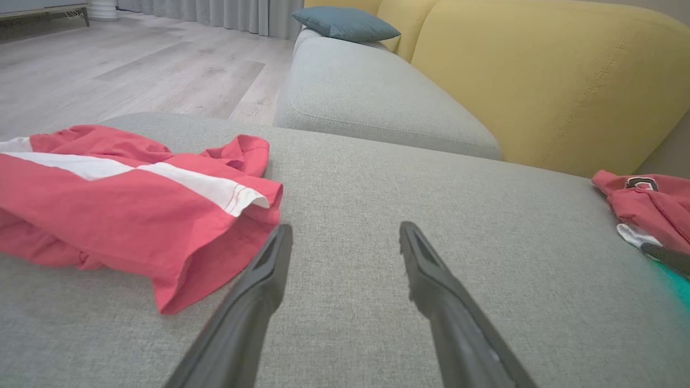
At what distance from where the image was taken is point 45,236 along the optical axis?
5.77 inches

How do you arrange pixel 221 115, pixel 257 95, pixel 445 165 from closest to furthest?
pixel 445 165 < pixel 221 115 < pixel 257 95

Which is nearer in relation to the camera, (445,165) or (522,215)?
(522,215)

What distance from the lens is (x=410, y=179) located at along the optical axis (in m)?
0.33

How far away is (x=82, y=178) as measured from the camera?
0.18m

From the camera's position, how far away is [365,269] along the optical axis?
0.21 meters

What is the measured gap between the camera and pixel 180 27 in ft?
8.92

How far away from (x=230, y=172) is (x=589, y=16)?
804 millimetres

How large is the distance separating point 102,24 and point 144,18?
645 mm

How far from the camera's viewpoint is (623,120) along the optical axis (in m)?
0.56

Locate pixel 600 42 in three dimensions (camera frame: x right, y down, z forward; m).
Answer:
(0.508, -0.302, 0.527)

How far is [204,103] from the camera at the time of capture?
132.9cm

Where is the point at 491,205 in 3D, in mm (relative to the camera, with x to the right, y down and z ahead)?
(168, 14, 311)

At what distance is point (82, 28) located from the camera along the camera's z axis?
2.07 meters

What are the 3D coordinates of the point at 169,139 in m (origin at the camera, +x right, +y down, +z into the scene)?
(-0.207, -0.065, 0.320)

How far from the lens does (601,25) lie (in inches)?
21.10

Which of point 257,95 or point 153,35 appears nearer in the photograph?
point 257,95

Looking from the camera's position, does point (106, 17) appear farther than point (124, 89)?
Yes

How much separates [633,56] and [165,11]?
4.05 meters

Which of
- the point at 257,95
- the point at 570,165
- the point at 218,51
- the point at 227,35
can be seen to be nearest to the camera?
the point at 570,165

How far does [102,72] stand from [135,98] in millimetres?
422

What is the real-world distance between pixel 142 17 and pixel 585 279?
4.00 metres

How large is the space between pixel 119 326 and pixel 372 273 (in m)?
0.16
